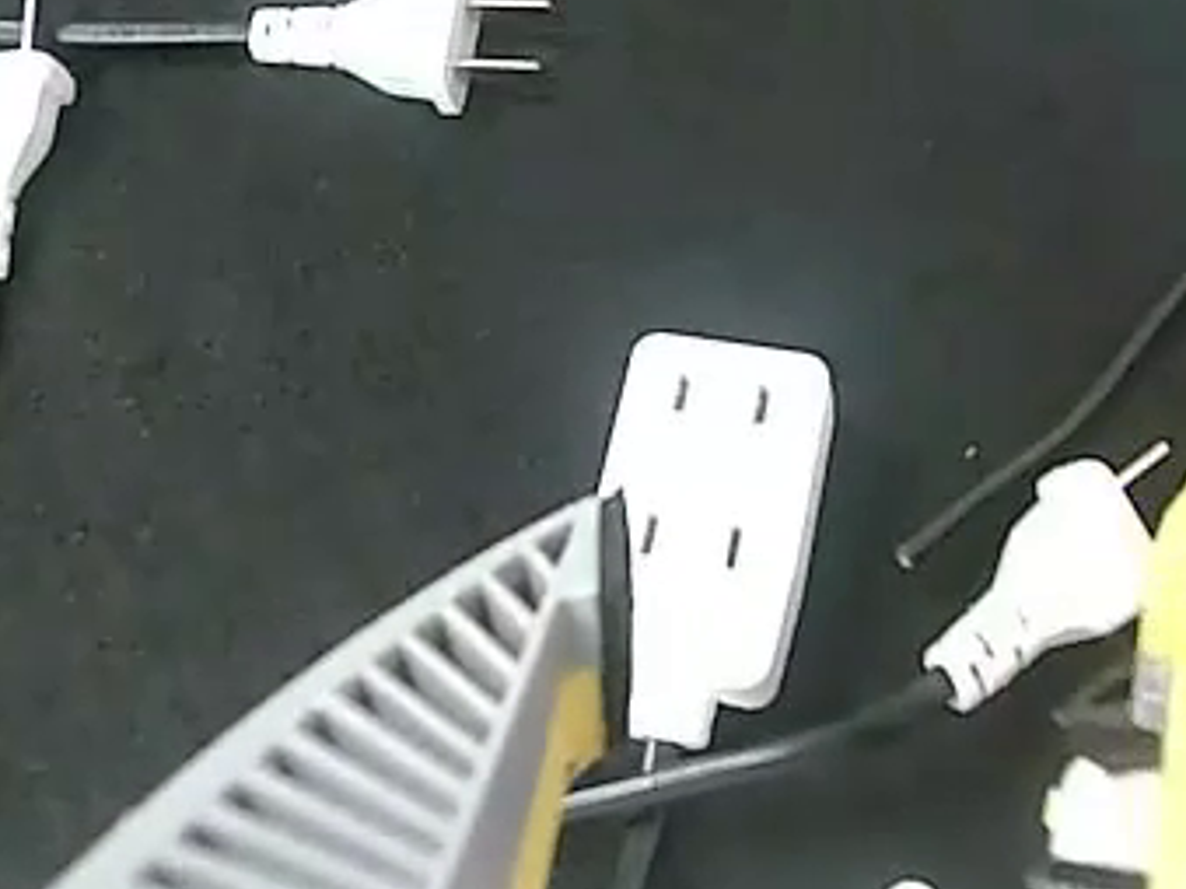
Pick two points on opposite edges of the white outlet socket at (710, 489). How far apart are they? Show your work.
Real span ≈ 5.6 cm
Edges: (669, 744), (735, 343)
Span in pixels = √((735 − 669)² + (744 − 343)²) = 406 px
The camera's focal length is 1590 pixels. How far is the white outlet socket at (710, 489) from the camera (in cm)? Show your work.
Depth = focal length × real span ÷ span in pixels = 1590 × 5.6 ÷ 406 = 21.9 cm
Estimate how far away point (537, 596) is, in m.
0.114
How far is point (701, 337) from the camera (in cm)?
25.5
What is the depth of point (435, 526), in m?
0.242
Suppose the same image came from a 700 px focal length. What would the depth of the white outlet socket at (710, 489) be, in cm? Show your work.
Depth = focal length × real span ÷ span in pixels = 700 × 5.6 ÷ 406 = 9.7 cm
